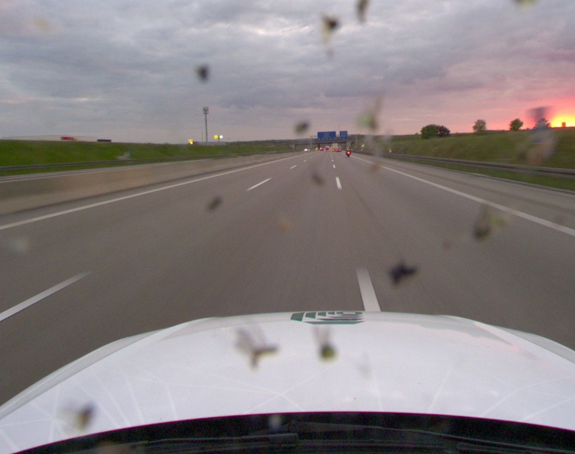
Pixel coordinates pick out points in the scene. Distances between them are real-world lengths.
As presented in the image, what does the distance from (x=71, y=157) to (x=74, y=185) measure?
145 ft

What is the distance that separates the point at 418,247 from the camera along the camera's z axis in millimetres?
6654

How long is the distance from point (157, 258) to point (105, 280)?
3.72 feet

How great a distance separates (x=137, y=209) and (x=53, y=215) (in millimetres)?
1895

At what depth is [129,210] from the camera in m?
11.8

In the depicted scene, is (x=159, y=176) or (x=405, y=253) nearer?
(x=405, y=253)

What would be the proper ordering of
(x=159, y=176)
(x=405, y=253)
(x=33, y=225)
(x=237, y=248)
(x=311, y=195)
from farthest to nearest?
1. (x=159, y=176)
2. (x=311, y=195)
3. (x=33, y=225)
4. (x=237, y=248)
5. (x=405, y=253)

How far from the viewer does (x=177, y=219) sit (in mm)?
10116

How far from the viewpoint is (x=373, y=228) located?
8.36 metres

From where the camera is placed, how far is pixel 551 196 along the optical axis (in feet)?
40.8

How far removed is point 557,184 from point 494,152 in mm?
13569

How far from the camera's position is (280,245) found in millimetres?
7110

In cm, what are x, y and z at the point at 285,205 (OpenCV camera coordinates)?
(-4, -58, 1183)

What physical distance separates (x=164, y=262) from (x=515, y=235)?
18.4 feet

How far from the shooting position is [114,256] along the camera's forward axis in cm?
676

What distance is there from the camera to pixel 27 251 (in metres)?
7.31

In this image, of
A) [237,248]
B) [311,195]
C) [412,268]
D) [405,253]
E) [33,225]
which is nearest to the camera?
[412,268]

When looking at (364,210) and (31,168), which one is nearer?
(364,210)

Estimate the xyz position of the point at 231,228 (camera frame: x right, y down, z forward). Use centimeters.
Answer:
(-106, -1, 875)

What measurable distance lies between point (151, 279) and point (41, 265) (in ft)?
6.18

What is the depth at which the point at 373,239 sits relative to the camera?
7.33m

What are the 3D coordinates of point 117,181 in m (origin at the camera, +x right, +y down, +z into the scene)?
(-6.43, -1.77, 17.30)

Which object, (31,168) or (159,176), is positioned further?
(31,168)
